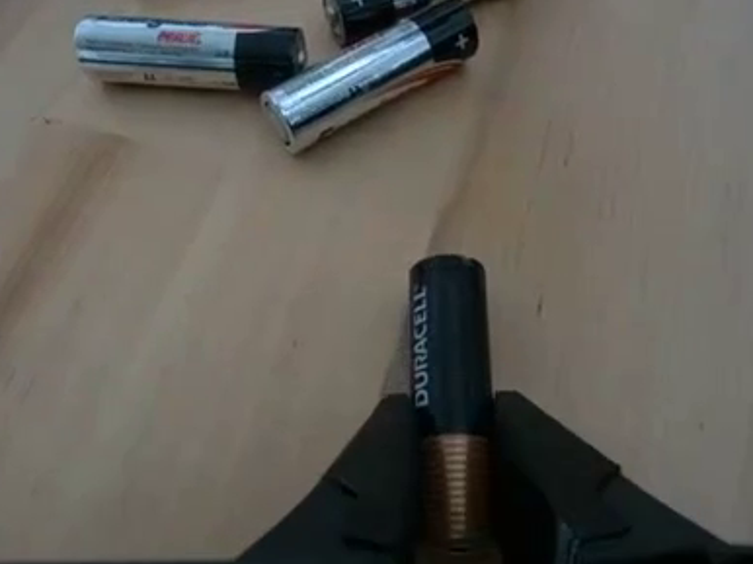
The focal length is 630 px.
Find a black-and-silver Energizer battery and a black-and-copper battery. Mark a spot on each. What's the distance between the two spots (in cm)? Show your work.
Black-and-silver Energizer battery: at (404, 57), depth ≈ 13.7 cm
Black-and-copper battery: at (447, 315), depth ≈ 10.7 cm
Offset in the image plane ≈ 5.7 cm
Depth offset = 13.7 − 10.7 = 3.0 cm
Distance = √(offset in the image plane² + depth offset²) = √(5.7² + 3.0²) = 6.4 cm
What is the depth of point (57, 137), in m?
0.14
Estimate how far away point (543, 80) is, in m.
0.15
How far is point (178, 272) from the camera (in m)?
0.13
